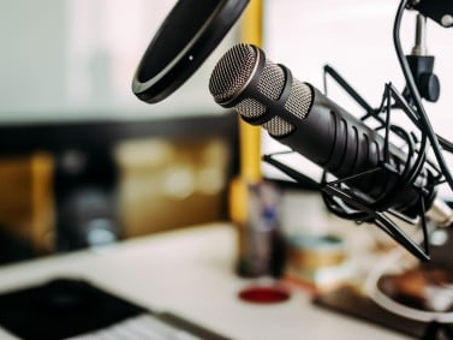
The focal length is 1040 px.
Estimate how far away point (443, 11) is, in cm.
74.2
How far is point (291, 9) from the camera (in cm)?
104.8
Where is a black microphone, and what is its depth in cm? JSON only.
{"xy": [320, 130], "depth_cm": 72.5}
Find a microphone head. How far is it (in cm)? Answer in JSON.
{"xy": [257, 90], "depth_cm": 68.3}
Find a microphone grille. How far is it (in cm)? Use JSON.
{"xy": [233, 72], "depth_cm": 68.3}
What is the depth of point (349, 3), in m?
0.966
